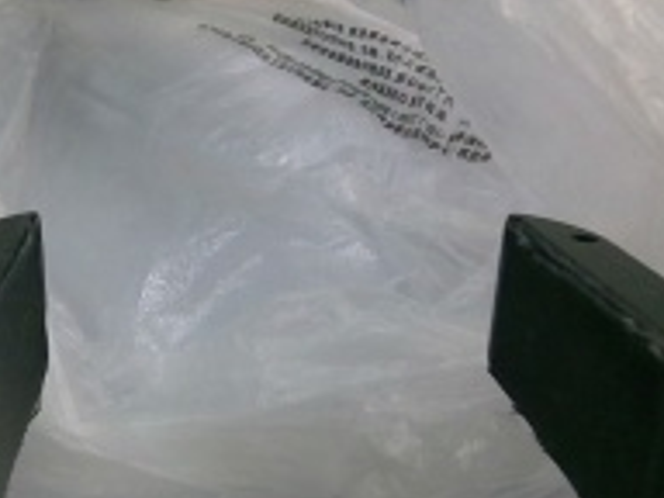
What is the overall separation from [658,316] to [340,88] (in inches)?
6.09

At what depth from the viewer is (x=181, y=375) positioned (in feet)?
0.532

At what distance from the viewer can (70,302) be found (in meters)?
0.179

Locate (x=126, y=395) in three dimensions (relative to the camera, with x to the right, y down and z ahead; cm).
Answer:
(-4.5, 3.2, 16.0)

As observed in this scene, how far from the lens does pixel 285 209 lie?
0.632 feet

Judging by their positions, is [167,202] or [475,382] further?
[167,202]

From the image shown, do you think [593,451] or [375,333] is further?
[375,333]

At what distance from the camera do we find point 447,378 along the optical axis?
156 millimetres

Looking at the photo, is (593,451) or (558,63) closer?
(593,451)

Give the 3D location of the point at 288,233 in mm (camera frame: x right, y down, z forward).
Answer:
(-11, -4, 189)

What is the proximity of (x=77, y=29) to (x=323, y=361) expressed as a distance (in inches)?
5.69

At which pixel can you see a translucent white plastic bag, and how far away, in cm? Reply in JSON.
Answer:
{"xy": [250, 181], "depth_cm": 19.9}

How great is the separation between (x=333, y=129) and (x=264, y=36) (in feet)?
0.144

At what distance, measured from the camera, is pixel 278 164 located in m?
0.202

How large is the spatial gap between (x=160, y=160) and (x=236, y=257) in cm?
4.3

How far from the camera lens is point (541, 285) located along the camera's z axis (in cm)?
9.3

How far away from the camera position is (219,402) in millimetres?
156

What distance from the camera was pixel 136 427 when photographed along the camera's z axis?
0.155 metres
